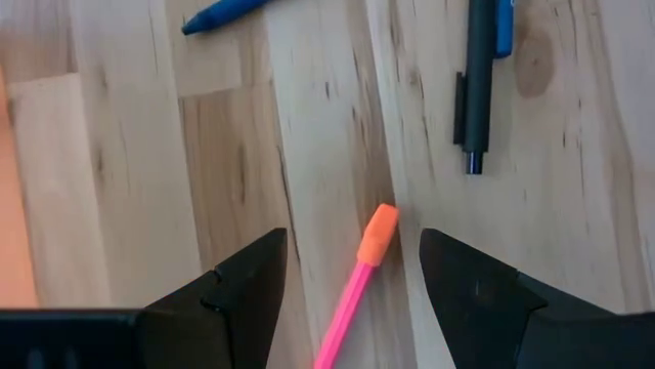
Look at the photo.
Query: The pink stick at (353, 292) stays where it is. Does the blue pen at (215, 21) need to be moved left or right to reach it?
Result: right
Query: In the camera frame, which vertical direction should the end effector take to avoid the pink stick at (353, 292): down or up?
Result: up
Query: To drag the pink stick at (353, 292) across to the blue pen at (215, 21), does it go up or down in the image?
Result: up
